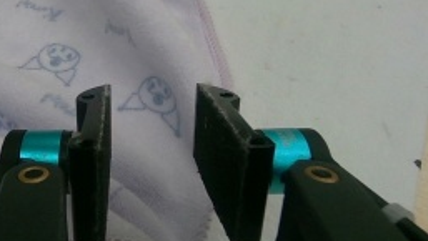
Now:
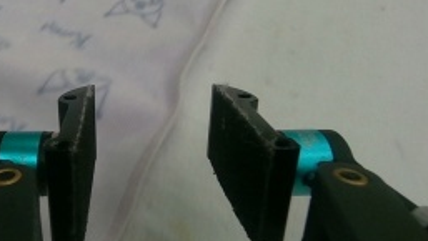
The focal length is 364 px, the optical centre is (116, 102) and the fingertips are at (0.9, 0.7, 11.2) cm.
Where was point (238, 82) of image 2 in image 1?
[241, 67]
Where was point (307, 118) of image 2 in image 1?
[301, 101]
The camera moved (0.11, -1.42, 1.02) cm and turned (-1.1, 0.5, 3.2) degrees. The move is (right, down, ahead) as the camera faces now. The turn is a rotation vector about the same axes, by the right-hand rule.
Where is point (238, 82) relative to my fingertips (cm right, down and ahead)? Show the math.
Same point in image 1: (241, 67)
Lens distortion: small
Corrected for the turn = (241, 67) rotated by (1.1, -0.5, -3.2) degrees = (235, 53)
Parallax in y = 53 − 82 = -29 px
Pixels from centre = 53 − 102 = -49 px
Depth = (focal length × move down − pixels from centre × move ahead) / parallax = (364 × (-1.42) − (-49) × 1.02) / (-29) = (-516.88 − (-49.98)) / (-29) = -466.9 / (-29) = 16.1 cm
Right of the camera = (x − centre x) × depth / focal length = (238 − 116) × 16.1 / 364 = 5.4 cm
Down from the camera = (y − centre y) × depth / focal length = (82 − 102) × 16.1 / 364 = -0.9 cm
From the fingertips = (right, down, depth) − fingertips = (5.4, -0.9, 16.1) − (0.9, 0.7, 11.2) = (4.5, -1.6, 4.9) cm
Between the fingers? no
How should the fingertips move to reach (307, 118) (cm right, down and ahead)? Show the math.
Same point in image 1: (301, 101)
Lens distortion: small
Corrected for the turn = (301, 101) rotated by (1.1, -0.5, -3.2) degrees = (297, 84)
Parallax in y = 84 − 118 = -34 px
Pixels from centre = 84 − 102 = -18 px
Depth = (focal length × move down − pixels from centre × move ahead) / parallax = (364 × (-1.42) − (-18) × 1.02) / (-34) = (-516.88 − (-18.36)) / (-34) = -498.52 / (-34) = 14.7 cm
Right of the camera = (x − centre x) × depth / focal length = (307 − 116) × 14.7 / 364 = 7.7 cm
Down from the camera = (y − centre y) × depth / focal length = (118 − 102) × 14.7 / 364 = 0.6 cm
From the fingertips = (right, down, depth) − fingertips = (7.7, 0.6, 14.7) − (0.9, 0.7, 11.2) = (6.8, -0.1, 3.5) cm
Between the fingers? no
